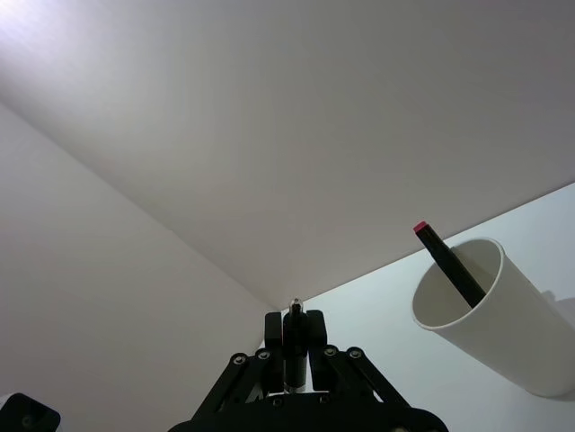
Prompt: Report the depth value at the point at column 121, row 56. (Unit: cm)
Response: ~59.6 cm

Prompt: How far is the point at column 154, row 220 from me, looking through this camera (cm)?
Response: ~93.0 cm

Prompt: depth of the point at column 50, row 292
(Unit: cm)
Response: ~75.9 cm

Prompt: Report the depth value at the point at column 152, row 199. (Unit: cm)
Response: ~93.1 cm

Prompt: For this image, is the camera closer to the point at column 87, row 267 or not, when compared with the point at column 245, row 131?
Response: No

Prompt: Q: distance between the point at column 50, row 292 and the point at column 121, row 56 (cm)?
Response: ~52.0 cm

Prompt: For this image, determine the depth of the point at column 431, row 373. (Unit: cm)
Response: ~40.1 cm

